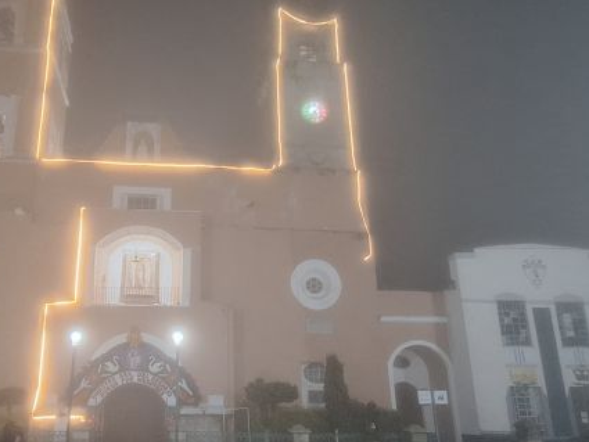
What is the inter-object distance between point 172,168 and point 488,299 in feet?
53.6

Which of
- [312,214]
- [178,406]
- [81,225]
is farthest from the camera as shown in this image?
[312,214]

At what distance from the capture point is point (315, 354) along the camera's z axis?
965 inches

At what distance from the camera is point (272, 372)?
77.1 feet

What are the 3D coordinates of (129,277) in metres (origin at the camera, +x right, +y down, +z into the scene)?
(-7.53, 2.59, 23.90)

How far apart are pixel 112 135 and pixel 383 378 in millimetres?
18479

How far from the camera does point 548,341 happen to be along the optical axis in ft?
90.7

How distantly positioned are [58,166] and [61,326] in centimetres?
855

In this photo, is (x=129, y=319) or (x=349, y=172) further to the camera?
(x=349, y=172)

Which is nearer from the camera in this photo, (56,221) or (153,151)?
(56,221)

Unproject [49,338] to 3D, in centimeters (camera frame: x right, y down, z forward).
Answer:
(-978, 470, 2031)

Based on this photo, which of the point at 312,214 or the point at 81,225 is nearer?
the point at 81,225

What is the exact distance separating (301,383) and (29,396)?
37.0ft

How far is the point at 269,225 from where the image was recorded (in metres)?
27.1

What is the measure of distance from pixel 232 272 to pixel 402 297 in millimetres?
8392

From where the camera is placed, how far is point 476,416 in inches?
1004

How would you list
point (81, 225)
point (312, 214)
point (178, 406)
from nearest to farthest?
point (178, 406) → point (81, 225) → point (312, 214)

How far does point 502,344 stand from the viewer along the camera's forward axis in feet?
88.7

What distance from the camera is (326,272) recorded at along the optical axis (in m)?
26.5

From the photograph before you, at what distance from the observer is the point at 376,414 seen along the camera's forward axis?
74.4 feet

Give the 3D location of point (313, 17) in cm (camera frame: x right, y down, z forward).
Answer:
(92, -1208, 3390)

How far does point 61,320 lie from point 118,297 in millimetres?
3292

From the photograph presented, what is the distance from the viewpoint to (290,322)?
24.7 metres
